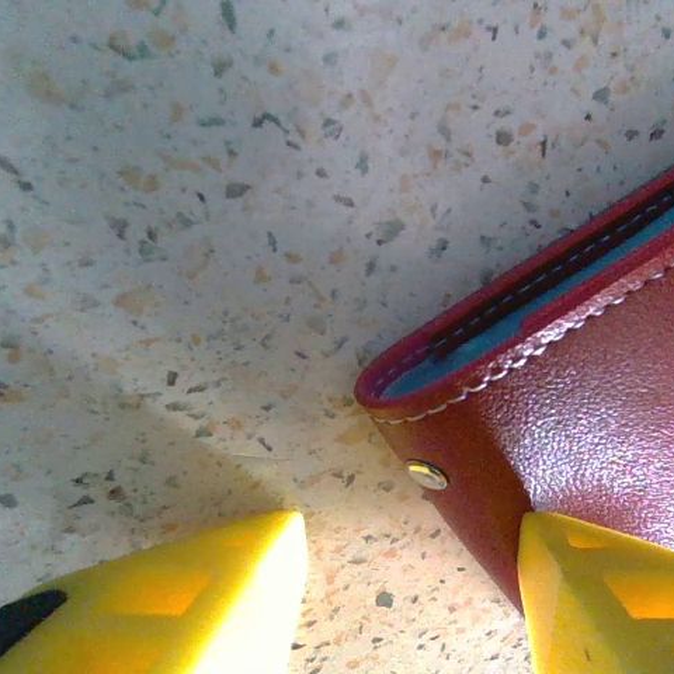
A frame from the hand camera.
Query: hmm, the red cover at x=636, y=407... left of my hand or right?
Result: right
